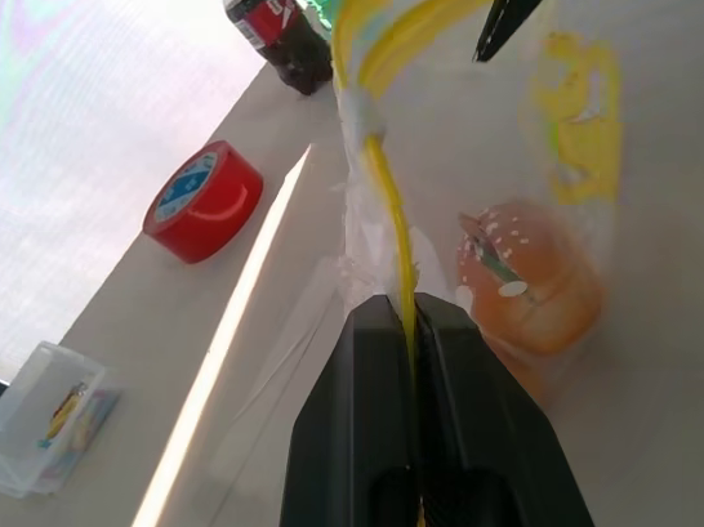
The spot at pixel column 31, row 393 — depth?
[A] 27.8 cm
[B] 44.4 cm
B
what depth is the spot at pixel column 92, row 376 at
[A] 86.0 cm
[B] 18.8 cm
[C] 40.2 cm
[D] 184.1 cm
C
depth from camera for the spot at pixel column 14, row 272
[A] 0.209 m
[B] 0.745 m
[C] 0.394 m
B
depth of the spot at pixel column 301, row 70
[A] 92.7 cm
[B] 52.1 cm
B
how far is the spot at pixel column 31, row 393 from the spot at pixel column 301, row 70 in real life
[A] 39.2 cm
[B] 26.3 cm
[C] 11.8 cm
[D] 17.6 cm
A
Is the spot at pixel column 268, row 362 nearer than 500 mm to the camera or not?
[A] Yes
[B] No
A
